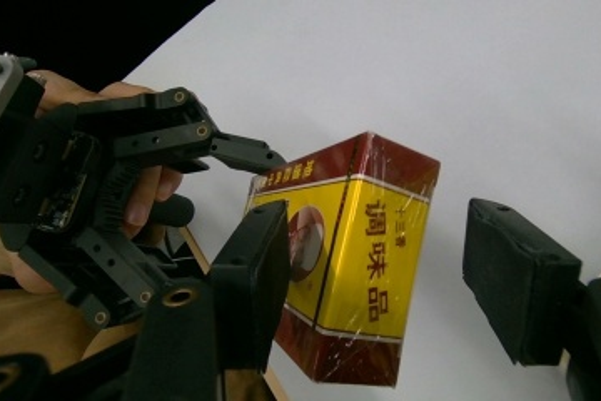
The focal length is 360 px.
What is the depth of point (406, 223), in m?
0.107
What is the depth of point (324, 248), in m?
0.105
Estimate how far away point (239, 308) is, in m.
0.068
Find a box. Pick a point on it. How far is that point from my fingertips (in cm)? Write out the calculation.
Where the fingertips would meet: at (375, 221), depth ≈ 11.2 cm
Box: at (356, 187), depth ≈ 10.5 cm
Ahead = object depth - fingertip depth = 10.5 - 11.2 = -0.7 cm
Right of the fingertips ≈ -0.6 cm
Down from the fingertips ≈ -1.0 cm
Straight-line distance = √(ahead² + right² + down²) = √((-0.7)² + (-0.6)² + (-1.0)²) = 1.4 cm
